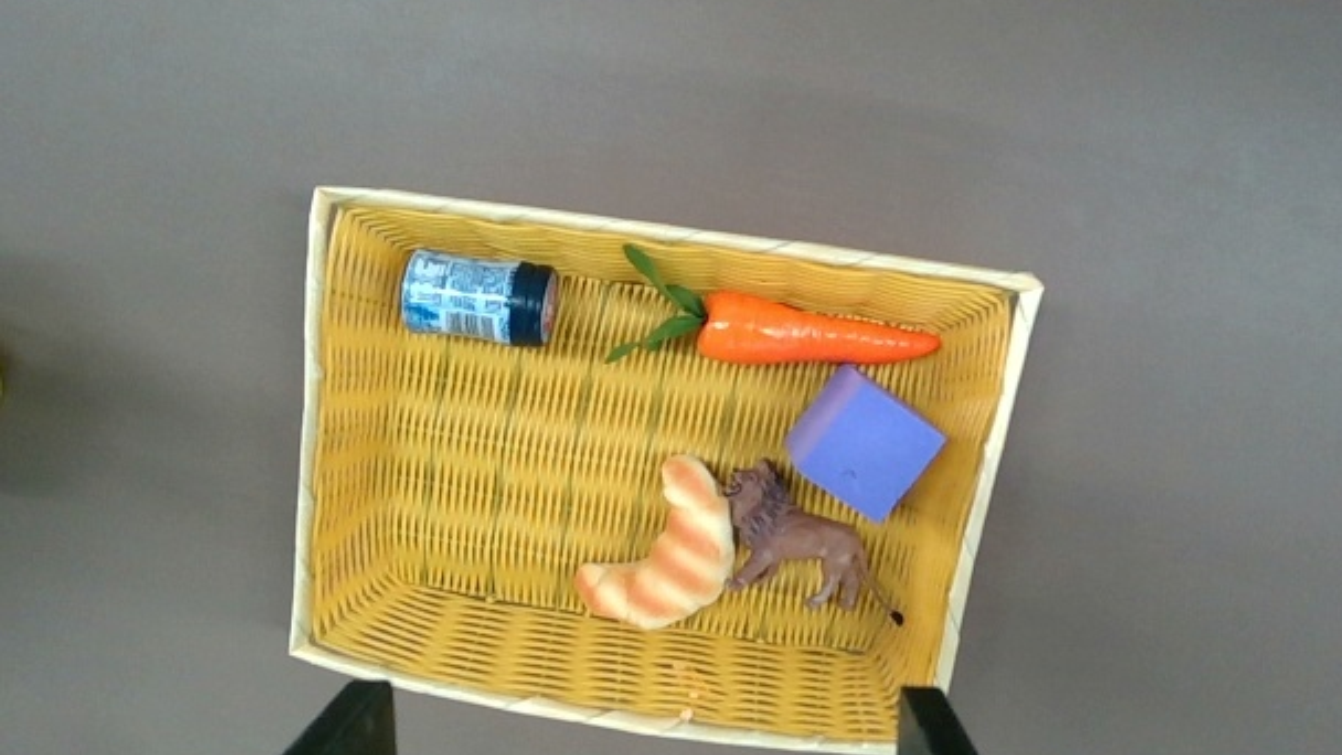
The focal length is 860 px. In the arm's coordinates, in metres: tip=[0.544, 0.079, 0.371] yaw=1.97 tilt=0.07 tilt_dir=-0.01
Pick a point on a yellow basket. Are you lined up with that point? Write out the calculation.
Yellow basket: pixel (469, 466)
Spot straight below the gripper: (704, 384)
Offset right in the picture ≈ -0.150 m
Offset up in the picture ≈ -0.051 m
Picture right, in the arm's axes = (cos(yaw), sin(yaw)) = (cos(1.97), sin(1.97)) = (-0.389, 0.921)
Picture up, in the arm's axes = (-sin(yaw), cos(yaw)) = (-0.921, -0.389)
Move = offset right × picture right + offset up × picture up = -0.150 × (-0.389, 0.921) + (-0.051) × (-0.921, -0.389) = (0.105, -0.118) m
Goal = tip + move = (0.544, 0.079) + (0.105, -0.118) = (0.649, -0.039) m
Distance to move = √(0.105² + (-0.118)²) = 0.158 m
Lined up (within 0.02 m)? 0.158 ≥ 0.02, so no
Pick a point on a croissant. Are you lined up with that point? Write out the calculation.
Croissant: pixel (654, 590)
Spot straight below the gripper: (704, 384)
Offset right in the picture ≈ -0.031 m
Offset up in the picture ≈ -0.120 m
Picture right, in the arm's axes = (cos(yaw), sin(yaw)) = (cos(1.97), sin(1.97)) = (-0.389, 0.921)
Picture up, in the arm's axes = (-sin(yaw), cos(yaw)) = (-0.921, -0.389)
Move = offset right × picture right + offset up × picture up = -0.031 × (-0.389, 0.921) + (-0.120) × (-0.921, -0.389) = (0.123, 0.018) m
Goal = tip + move = (0.544, 0.079) + (0.123, 0.018) = (0.667, 0.097) m
Distance to move = √(0.123² + 0.018²) = 0.124 m
Lined up (within 0.02 m)? 0.124 ≥ 0.02, so no
